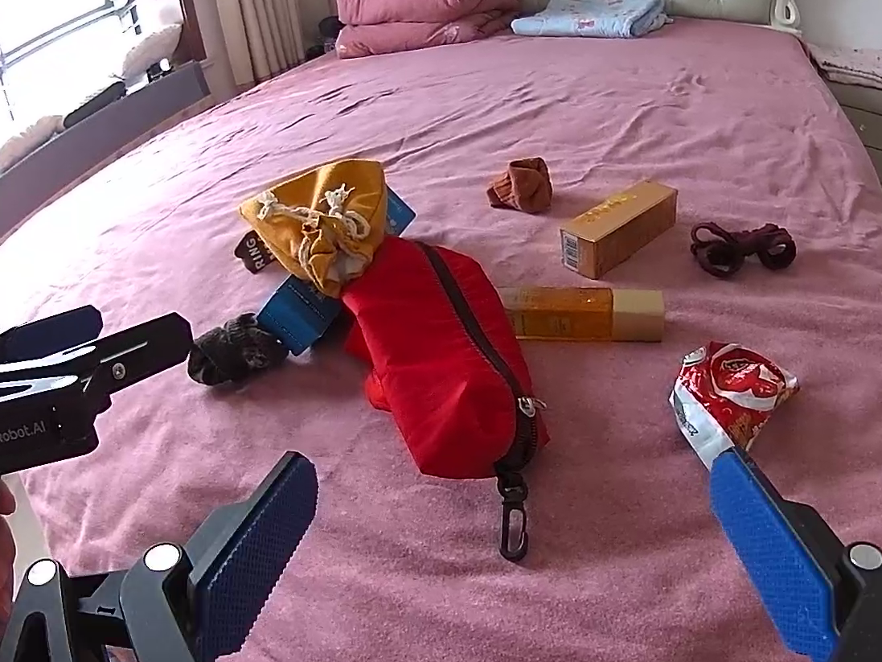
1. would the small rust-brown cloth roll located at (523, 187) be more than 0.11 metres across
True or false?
False.
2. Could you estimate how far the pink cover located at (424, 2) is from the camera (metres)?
About 1.465 metres from the camera.
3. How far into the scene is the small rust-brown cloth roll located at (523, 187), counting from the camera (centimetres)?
Somewhere near 46.7 centimetres.
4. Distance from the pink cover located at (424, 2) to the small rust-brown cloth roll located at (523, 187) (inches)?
approx 56.4 inches
